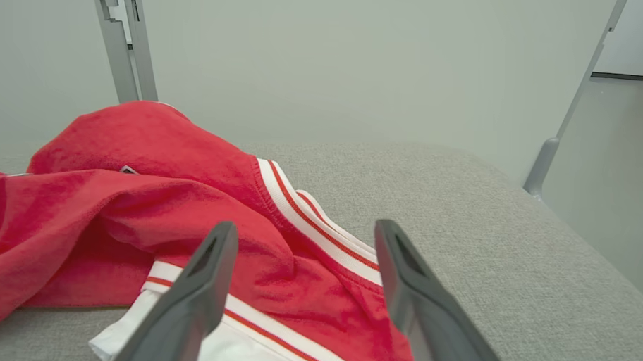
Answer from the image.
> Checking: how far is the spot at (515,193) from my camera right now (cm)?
40.3
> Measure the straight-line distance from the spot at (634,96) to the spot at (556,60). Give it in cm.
318.3
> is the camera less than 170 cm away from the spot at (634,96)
no
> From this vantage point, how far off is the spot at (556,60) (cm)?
82.5
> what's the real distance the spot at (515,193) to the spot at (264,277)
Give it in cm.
32.3
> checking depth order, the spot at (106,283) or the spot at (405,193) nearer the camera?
spot at (106,283)
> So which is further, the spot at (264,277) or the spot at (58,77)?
spot at (58,77)
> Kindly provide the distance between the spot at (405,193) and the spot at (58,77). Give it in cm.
69.1
